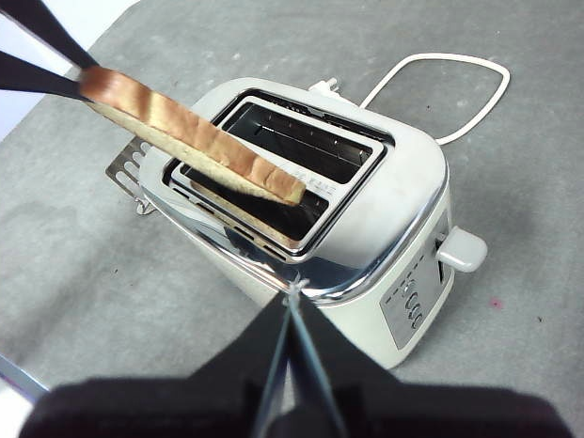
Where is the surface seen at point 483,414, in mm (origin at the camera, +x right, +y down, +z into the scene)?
(25, 25, 55)

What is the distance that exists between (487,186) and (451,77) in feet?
0.618

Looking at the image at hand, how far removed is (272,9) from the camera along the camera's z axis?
82.0 centimetres

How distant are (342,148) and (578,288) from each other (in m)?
0.253

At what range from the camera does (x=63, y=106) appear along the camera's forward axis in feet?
2.846

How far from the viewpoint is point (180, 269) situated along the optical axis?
21.31 inches

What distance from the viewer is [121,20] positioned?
1.011 metres

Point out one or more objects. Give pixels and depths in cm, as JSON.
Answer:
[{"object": "slice", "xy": [192, 137], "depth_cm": 22.4}, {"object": "toaster", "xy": [366, 227], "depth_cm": 26.8}]

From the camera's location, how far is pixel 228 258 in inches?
11.65

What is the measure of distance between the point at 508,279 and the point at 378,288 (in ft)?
0.683

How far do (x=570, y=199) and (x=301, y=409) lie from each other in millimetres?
452

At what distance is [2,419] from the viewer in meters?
0.505

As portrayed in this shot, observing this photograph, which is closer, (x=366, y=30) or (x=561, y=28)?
(x=561, y=28)

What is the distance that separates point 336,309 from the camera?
0.266m

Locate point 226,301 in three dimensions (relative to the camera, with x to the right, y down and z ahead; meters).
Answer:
(-0.076, 0.096, 0.493)

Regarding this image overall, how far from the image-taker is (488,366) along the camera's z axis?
37.1cm

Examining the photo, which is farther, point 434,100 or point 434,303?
point 434,100

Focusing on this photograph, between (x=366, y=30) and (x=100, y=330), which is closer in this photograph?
(x=100, y=330)
